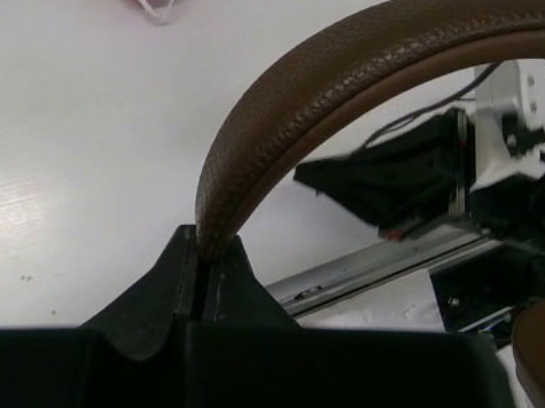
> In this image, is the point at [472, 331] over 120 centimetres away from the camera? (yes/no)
No
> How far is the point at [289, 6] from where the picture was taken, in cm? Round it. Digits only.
59
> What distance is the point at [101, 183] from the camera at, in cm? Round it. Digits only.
50
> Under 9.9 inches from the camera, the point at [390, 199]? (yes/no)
No
